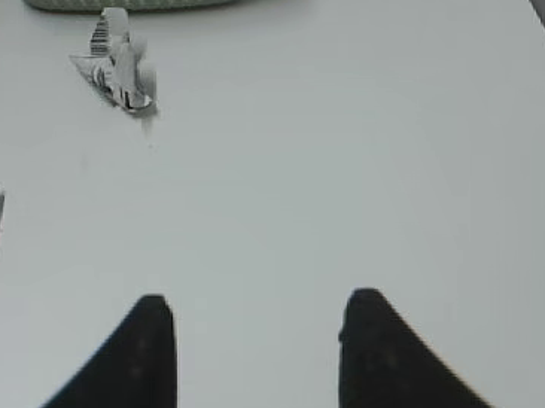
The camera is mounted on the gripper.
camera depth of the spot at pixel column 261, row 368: 34.8 centimeters
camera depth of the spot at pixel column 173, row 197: 41.0 centimeters
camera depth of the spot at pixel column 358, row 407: 10.6 centimeters
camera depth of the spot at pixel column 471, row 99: 45.7 centimeters
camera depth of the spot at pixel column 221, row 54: 48.2 centimeters
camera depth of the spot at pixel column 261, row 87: 46.4 centimeters
